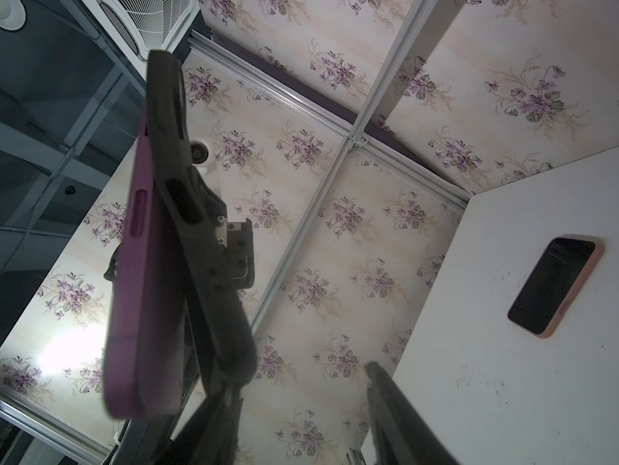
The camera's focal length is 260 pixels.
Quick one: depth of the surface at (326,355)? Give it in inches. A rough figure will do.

The surface at (326,355) sits about 30 in away.

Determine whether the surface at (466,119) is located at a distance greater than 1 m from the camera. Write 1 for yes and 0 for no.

0

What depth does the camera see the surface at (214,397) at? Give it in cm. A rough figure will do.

That's 7 cm.

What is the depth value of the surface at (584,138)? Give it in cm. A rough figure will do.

That's 49 cm.

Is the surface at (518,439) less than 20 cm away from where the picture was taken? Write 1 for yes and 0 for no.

0

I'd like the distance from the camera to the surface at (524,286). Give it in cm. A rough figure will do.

46 cm from the camera.

